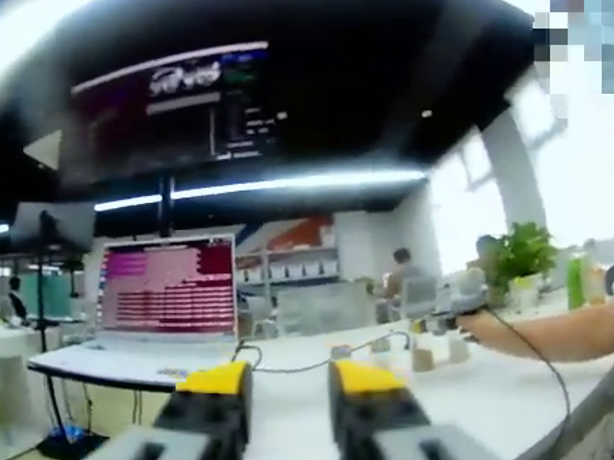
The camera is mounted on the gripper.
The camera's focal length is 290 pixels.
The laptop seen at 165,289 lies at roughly 0.56 m from the camera.
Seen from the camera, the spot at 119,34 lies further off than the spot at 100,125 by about 0.82 m.
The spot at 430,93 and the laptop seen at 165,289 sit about 3.18 m from each other.
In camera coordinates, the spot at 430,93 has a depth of 2.69 m.
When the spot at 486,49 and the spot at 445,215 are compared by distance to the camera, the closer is the spot at 486,49.
